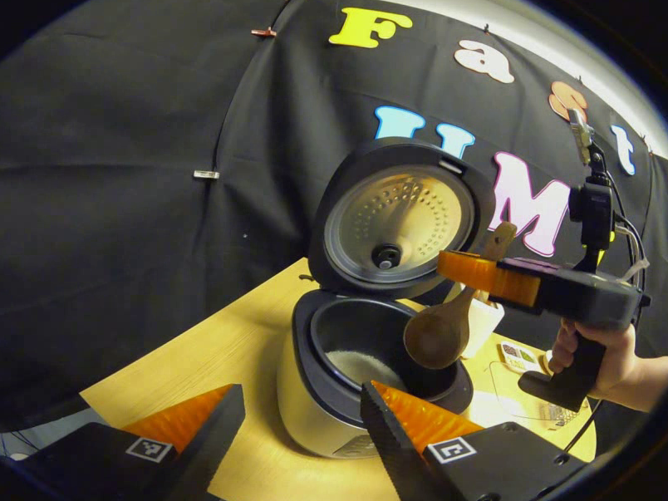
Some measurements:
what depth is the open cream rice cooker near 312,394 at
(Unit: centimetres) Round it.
20 centimetres

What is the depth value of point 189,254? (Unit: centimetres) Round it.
85 centimetres

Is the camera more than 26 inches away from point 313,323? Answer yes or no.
no

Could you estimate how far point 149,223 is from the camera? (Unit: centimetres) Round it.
64 centimetres

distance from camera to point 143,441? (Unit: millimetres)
50 millimetres

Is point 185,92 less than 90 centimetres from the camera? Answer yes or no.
yes

